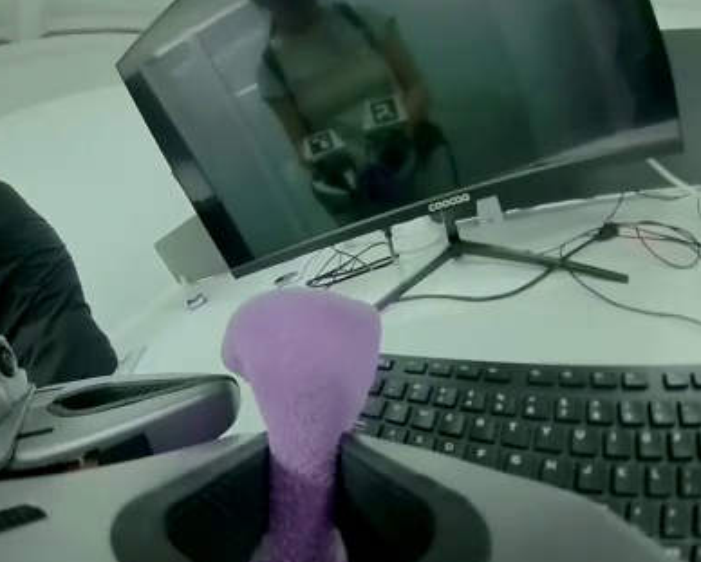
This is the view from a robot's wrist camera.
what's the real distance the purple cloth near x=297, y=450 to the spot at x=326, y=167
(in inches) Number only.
10.9

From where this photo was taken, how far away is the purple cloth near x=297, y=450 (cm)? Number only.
8.6

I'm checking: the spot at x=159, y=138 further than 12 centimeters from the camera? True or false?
True

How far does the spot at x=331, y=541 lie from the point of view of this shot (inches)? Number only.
3.2

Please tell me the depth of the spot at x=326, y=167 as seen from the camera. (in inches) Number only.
11.5

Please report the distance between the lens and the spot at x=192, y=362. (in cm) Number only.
42.3

